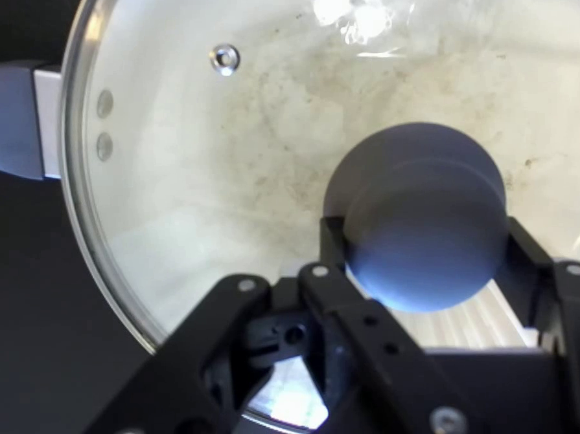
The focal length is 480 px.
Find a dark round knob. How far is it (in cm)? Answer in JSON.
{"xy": [418, 210], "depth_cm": 14.3}
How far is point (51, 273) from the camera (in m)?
0.280
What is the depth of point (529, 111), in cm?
25.3
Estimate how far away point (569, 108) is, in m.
0.251
